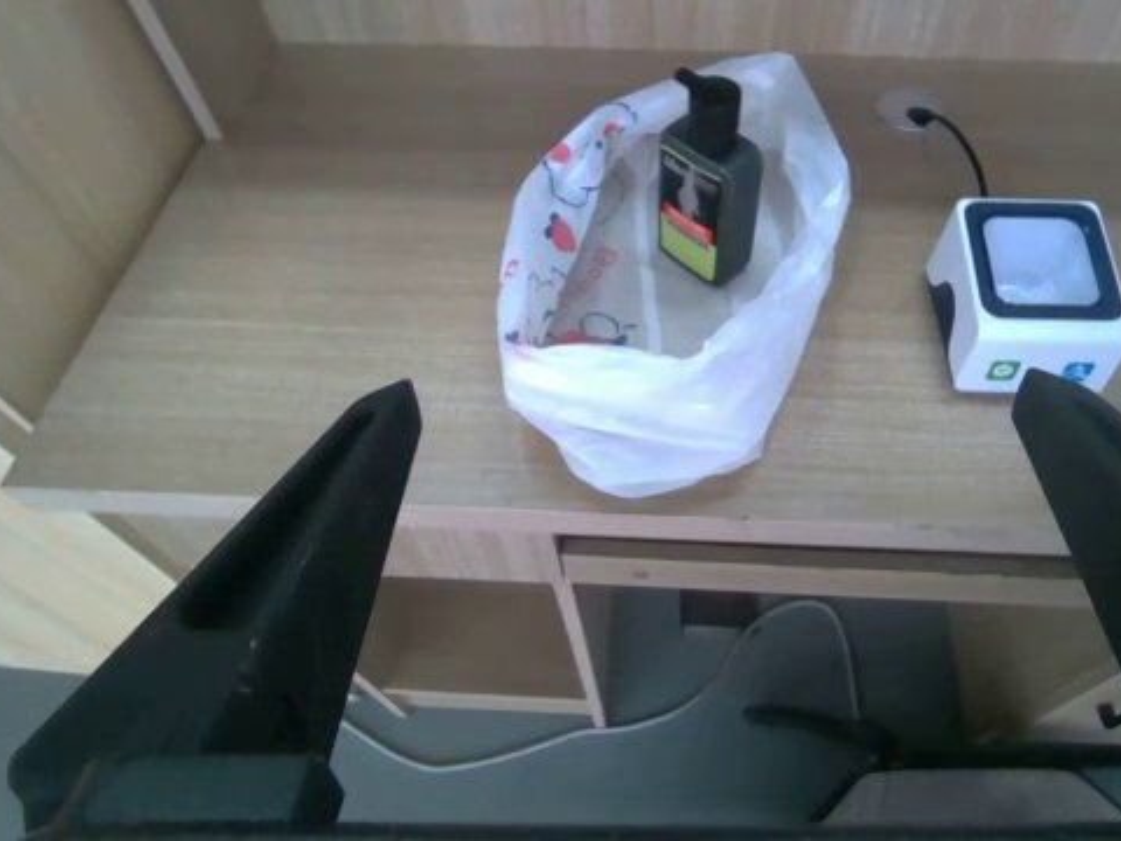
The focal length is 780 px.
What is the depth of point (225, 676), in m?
0.075
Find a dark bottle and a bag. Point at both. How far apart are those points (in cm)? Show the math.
Dark bottle: at (713, 160), depth ≈ 46.9 cm
Bag: at (650, 358), depth ≈ 38.5 cm
Difference across the image ≈ 13.4 cm
Depth difference = 46.9 - 38.5 = 8.4 cm
Distance = sqrt(difference across the image^2 + depth difference^2) = sqrt(13.4^2 + 8.4^2) = 15.8 cm
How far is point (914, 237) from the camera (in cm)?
57.5
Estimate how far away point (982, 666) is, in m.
1.027
